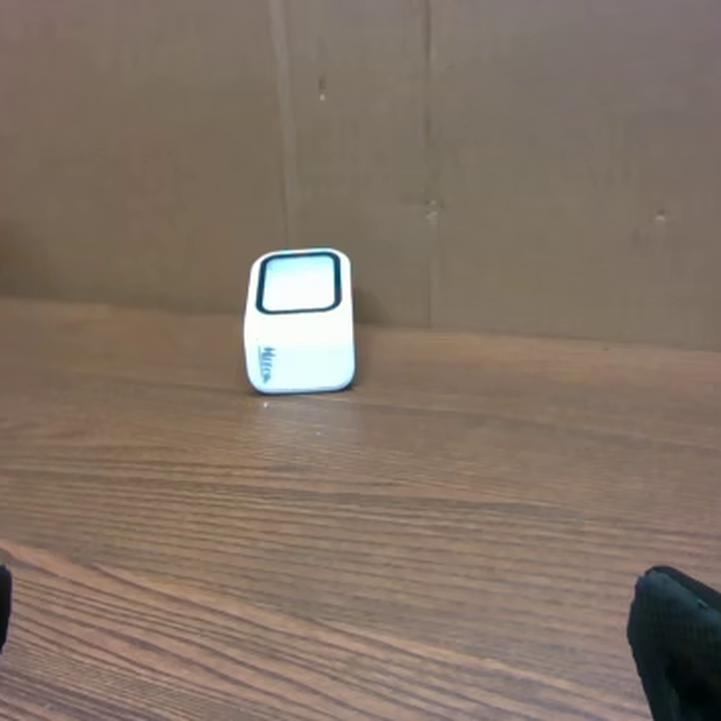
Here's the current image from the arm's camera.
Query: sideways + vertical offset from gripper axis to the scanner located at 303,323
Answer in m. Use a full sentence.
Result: Aligning the claw with the scanner located at 303,323 in the end effector's frame takes 0.019 metres to the left and 0.122 metres down.
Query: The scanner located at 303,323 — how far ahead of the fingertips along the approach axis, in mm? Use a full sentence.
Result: Projected onto the approach axis, the distance from the fingertips to the scanner located at 303,323 comes to 418 millimetres.
